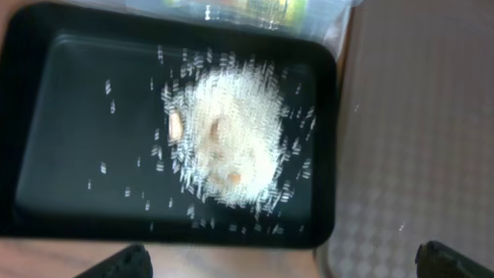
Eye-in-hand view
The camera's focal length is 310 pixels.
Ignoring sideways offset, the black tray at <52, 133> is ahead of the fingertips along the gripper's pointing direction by 17.3 cm.
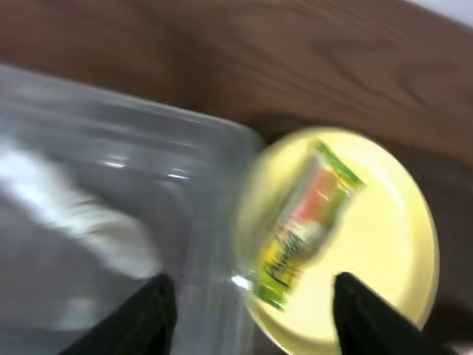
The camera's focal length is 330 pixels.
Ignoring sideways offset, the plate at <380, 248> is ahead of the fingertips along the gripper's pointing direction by 16.0 cm.
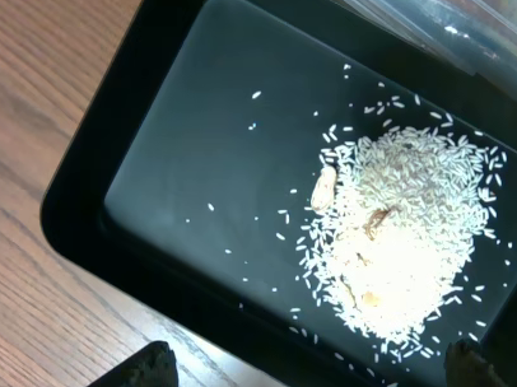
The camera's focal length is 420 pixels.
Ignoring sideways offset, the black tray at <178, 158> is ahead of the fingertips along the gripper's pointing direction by 17.4 cm.
